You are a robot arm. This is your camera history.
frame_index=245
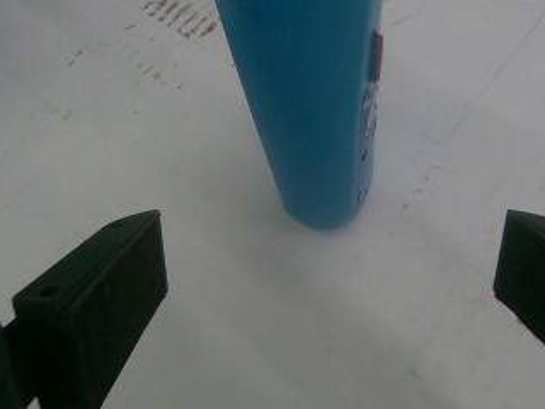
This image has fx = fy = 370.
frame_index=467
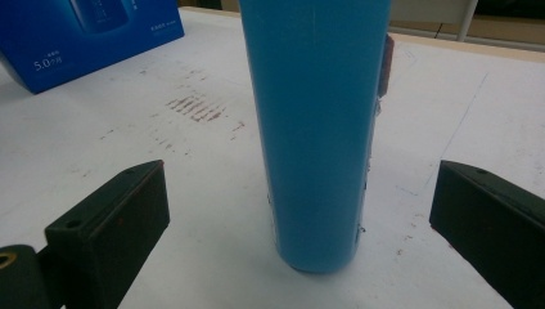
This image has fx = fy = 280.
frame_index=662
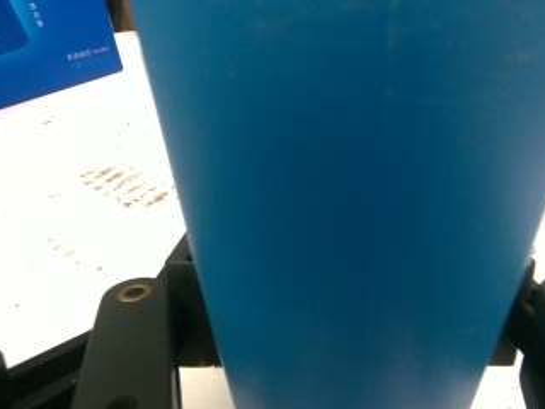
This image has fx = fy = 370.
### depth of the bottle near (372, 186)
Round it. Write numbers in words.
four centimetres

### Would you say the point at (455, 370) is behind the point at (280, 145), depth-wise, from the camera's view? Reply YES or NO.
YES

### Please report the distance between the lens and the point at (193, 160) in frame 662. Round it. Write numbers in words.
five centimetres

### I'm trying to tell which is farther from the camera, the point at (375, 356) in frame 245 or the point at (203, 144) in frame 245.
the point at (203, 144) in frame 245

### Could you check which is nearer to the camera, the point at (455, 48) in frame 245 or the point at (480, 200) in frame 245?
the point at (480, 200) in frame 245

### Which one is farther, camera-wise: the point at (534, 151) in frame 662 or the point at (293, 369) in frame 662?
the point at (293, 369) in frame 662

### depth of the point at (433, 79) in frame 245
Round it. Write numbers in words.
twenty-six centimetres

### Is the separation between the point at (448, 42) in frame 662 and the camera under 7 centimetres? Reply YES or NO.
YES

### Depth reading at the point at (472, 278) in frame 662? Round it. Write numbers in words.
five centimetres

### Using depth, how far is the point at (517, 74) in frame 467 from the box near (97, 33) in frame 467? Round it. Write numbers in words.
fifty-three centimetres

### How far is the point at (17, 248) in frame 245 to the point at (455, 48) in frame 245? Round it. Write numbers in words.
thirty-five centimetres

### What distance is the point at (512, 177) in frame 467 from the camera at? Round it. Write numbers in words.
twenty centimetres

